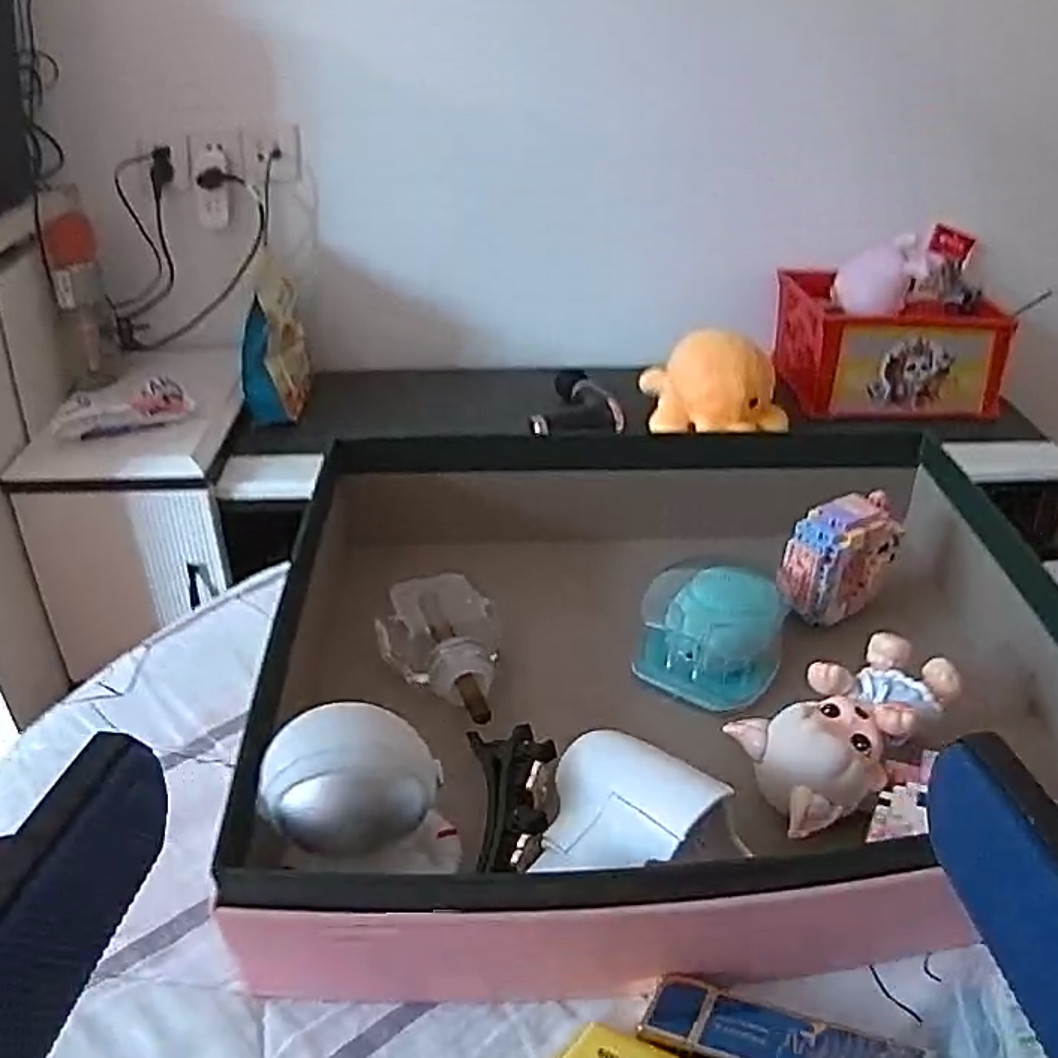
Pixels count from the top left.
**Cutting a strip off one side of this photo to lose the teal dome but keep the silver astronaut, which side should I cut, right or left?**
right

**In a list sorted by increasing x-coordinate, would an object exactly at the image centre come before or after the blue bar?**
before

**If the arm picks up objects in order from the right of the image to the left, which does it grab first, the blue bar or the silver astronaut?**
the blue bar

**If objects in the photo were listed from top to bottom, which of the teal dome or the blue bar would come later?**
the blue bar

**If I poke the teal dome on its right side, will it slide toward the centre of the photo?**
yes

